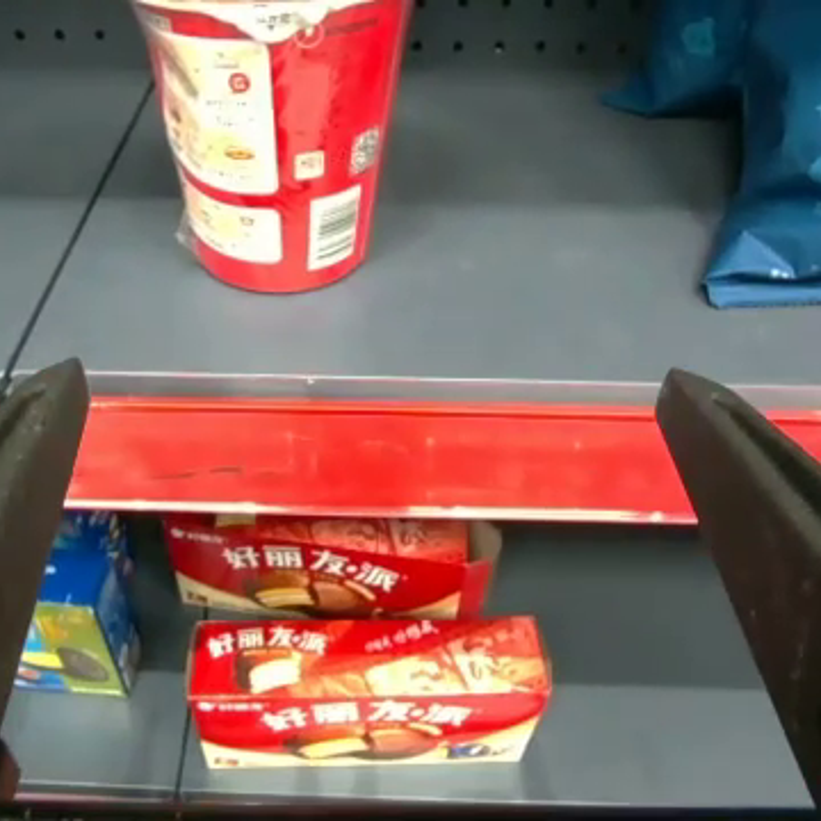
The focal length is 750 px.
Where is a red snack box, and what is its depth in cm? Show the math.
Location: (315, 694)
Opposite edges: (188, 696), (548, 687)
Span in pixels = sqrt((548 - 188)^2 + (696 - 687)^2) = 360 px
Real span: about 23.0 cm
Distance from the camera = focal length * real span / span in pixels = 750 * 23.0 / 360 = 47.9 cm
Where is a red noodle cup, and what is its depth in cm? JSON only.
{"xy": [279, 67], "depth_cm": 21.7}
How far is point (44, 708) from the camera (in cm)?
55.1
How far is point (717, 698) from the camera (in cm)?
57.2
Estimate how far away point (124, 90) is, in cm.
42.2
